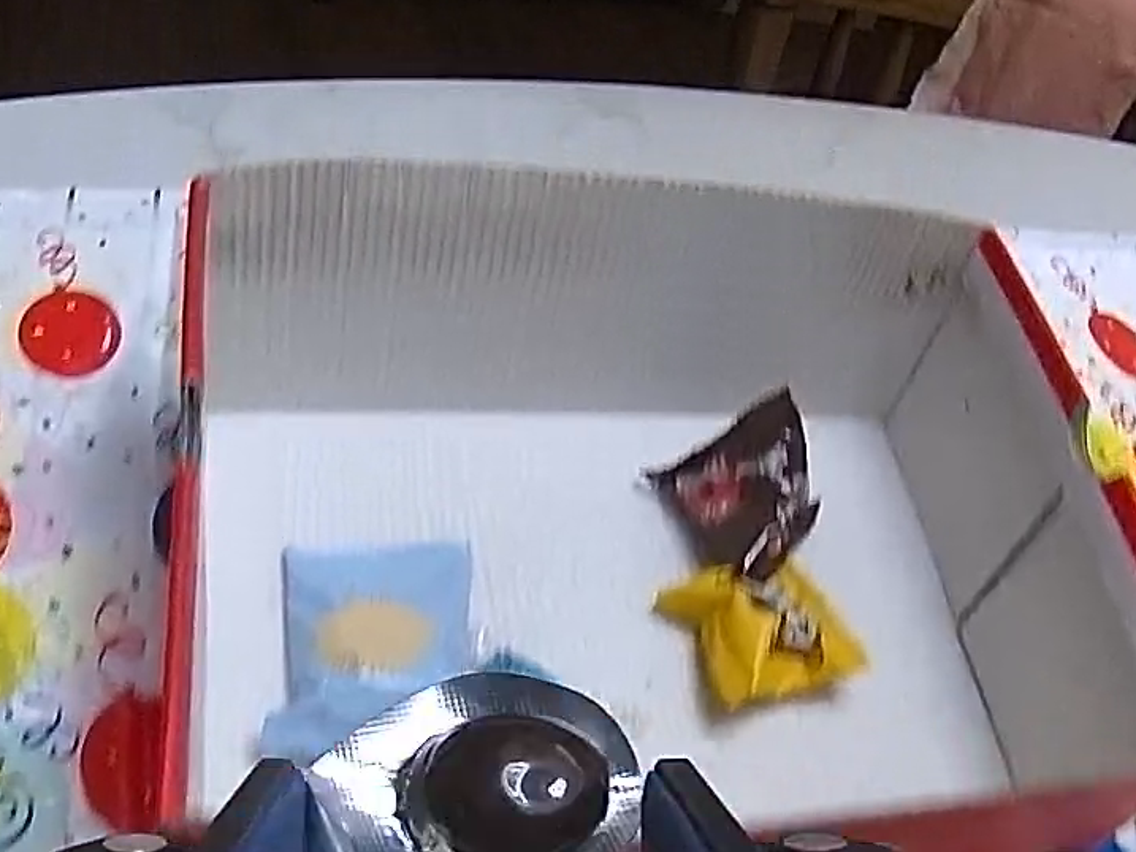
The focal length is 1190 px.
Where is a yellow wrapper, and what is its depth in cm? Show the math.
Position in the image: (772, 639)
Edge pixels: (720, 567), (800, 694)
Size in pixels = √((800 − 720)² + (694 − 567)²) = 150 px
Real size ≈ 5.0 cm
Depth = focal length × real size / size in pixels = 1190 × 5.0 / 150 = 39.7 cm
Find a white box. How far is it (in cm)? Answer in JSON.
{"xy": [420, 353], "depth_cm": 41.9}
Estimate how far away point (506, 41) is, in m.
1.93
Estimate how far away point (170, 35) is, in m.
1.84
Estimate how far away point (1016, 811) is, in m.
0.26
